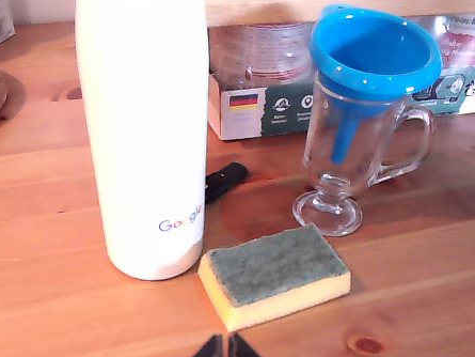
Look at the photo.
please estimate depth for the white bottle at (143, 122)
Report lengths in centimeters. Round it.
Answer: 25 centimeters.
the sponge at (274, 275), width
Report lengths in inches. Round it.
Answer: 2 inches.
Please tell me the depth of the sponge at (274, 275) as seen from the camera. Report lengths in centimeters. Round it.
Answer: 30 centimeters.
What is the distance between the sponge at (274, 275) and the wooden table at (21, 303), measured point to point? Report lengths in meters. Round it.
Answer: 0.16 meters.
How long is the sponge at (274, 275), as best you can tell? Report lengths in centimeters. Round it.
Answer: 9 centimeters.
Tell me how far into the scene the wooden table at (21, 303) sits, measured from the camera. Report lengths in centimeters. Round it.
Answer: 31 centimeters.
